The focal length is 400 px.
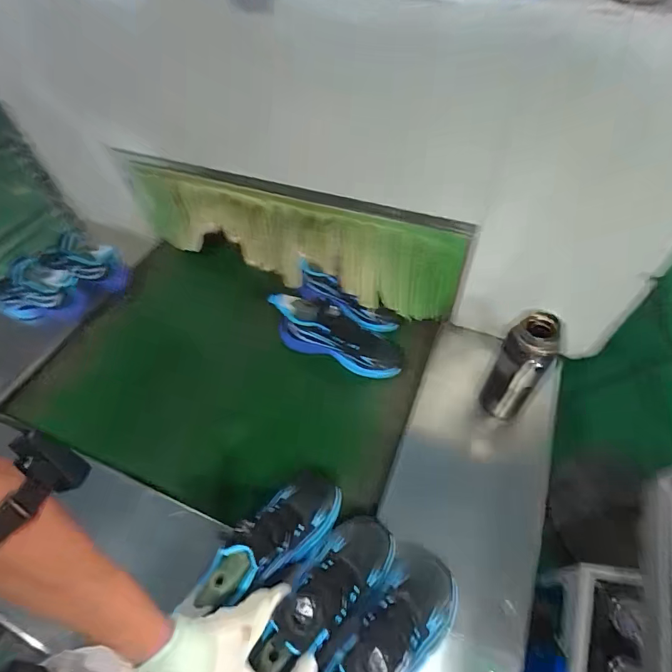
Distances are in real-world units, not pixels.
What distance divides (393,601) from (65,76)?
43.12 inches

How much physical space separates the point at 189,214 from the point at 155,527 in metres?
0.643

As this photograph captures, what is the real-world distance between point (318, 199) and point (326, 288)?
19.8 centimetres

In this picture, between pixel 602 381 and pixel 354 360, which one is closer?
pixel 354 360

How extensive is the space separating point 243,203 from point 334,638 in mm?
750

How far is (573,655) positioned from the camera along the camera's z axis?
2.045 ft

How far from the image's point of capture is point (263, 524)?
22.83 inches

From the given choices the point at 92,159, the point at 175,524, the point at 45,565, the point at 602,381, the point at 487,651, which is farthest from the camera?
the point at 602,381

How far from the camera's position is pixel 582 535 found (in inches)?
53.39

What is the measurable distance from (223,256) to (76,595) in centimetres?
74.1

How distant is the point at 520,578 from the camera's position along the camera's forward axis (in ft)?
1.873

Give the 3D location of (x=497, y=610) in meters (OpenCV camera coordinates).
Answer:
(0.226, 0.386, 0.565)

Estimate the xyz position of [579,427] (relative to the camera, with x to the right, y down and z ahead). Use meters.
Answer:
(0.691, 0.258, 1.139)

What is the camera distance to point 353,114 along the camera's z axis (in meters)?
0.737

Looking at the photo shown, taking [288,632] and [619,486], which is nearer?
[288,632]

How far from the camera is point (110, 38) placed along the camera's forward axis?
28.39 inches

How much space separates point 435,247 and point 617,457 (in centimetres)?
87.2

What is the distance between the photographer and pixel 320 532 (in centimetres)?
59.0

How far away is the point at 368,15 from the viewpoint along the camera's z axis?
504mm

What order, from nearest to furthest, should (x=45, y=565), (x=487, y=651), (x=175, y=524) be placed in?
(x=45, y=565) → (x=487, y=651) → (x=175, y=524)

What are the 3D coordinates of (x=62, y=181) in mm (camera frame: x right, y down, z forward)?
(-695, -392, 1022)

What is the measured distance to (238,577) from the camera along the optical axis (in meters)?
0.502

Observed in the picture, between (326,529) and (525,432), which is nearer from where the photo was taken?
(326,529)
